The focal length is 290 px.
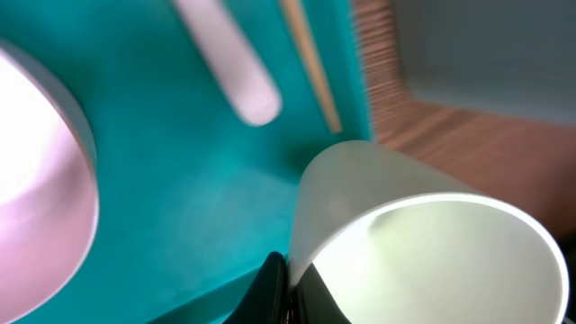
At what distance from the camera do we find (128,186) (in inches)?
5.97

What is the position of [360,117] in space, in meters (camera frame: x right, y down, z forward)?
(0.040, -0.026, 0.163)

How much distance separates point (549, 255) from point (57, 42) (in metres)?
0.193

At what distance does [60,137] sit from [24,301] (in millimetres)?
67

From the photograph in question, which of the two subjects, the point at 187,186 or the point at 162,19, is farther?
the point at 187,186

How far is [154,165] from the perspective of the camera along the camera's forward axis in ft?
0.497

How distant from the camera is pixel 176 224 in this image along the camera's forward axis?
0.552 ft

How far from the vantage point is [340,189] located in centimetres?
9.6

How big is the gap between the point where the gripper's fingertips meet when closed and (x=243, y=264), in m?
0.108

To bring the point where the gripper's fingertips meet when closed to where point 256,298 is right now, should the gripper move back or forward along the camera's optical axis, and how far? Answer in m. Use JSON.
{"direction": "back", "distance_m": 0.031}

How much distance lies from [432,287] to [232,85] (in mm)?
125

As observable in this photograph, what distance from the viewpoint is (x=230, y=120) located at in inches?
6.09

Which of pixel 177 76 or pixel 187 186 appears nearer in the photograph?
pixel 177 76

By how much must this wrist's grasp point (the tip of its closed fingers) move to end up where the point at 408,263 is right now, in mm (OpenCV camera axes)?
(54, 11, 35)

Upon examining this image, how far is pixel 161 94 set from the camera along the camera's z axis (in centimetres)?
14.0

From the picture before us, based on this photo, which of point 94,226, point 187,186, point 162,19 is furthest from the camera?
point 187,186

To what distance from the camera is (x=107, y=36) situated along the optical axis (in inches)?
4.90

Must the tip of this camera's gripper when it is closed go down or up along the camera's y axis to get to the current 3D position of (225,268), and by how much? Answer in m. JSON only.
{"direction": "down", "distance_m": 0.035}

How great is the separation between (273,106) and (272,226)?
0.260 ft

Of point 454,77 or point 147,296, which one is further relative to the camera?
point 147,296

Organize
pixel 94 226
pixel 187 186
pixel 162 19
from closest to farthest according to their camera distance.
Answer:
pixel 94 226, pixel 162 19, pixel 187 186

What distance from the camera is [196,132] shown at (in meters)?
0.152

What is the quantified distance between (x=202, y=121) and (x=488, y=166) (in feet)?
0.744

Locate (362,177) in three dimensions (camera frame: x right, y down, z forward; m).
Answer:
(0.024, 0.005, 0.097)

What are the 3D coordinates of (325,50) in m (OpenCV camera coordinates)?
(0.019, -0.058, 0.152)

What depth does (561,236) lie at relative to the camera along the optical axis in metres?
0.314

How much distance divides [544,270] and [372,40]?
0.434 feet
